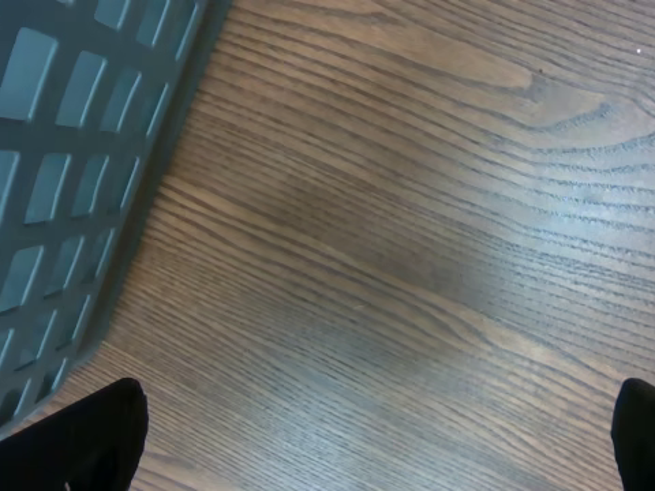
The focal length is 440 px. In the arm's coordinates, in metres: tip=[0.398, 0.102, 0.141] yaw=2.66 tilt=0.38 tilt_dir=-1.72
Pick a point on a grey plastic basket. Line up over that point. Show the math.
Grey plastic basket: at (68, 74)
Spot straight below the gripper: (407, 282)
Offset right in the image ≈ -0.106 m
Offset up in the image ≈ 0.084 m
Image right, in the arm's axes = (cos(yaw), sin(yaw)) = (cos(2.66), sin(2.66)) = (-0.886, 0.463)
Image up, in the arm's axes = (-sin(yaw), cos(yaw)) = (-0.463, -0.886)
Move = offset right * image right + offset up * image up = -0.106 * (-0.886, 0.463) + 0.084 * (-0.463, -0.886) = (0.055, -0.124) m
Target = tip + move = (0.398, 0.102) + (0.055, -0.124) = (0.453, -0.022) m
Distance to move = sqrt(0.055^2 + (-0.124)^2) = 0.136 m
Lined up before moving (within 0.02 m)? 0.136 >= 0.02, so no
